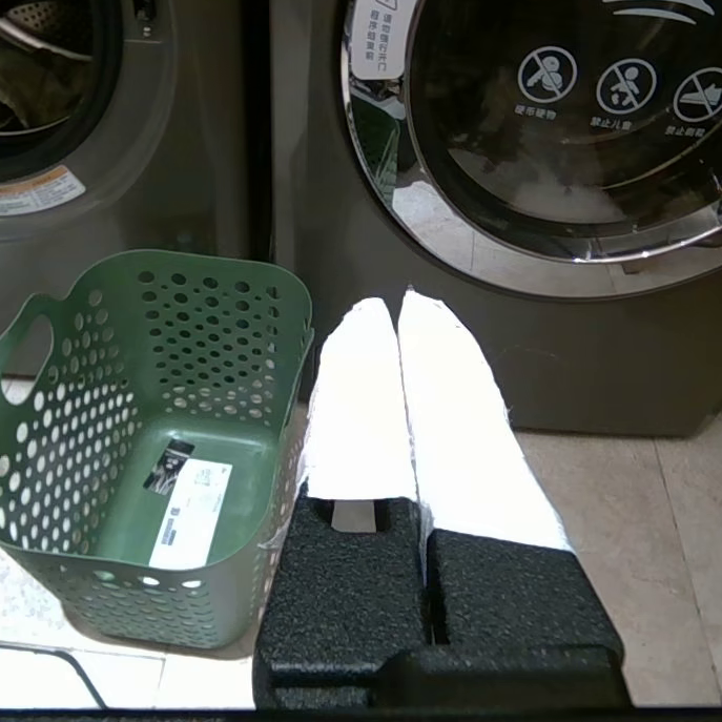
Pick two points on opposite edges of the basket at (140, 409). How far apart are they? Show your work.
Physical span: about 44.8 cm
Endpoints: (113, 639), (159, 250)
Span in pixels = sqrt((159 - 113)^2 + (639 - 250)^2) = 392 px
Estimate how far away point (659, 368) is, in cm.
91.3
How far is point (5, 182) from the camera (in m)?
0.803
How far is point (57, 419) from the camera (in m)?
0.745
